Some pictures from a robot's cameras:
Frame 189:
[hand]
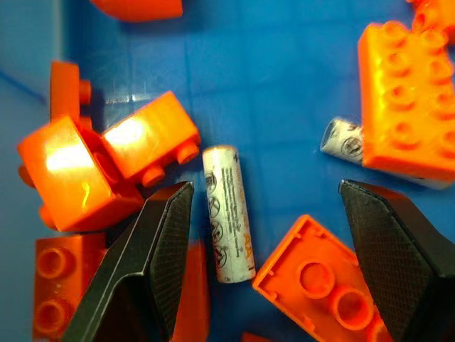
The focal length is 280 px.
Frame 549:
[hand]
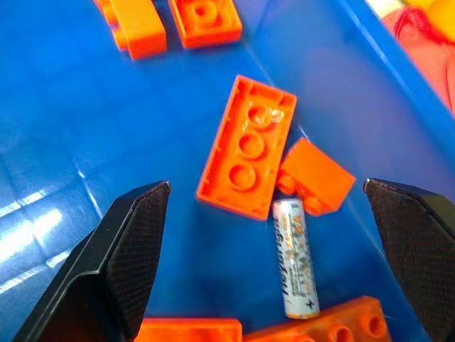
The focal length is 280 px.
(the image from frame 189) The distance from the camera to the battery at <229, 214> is 4 inches.
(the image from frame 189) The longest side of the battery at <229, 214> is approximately 2 inches.
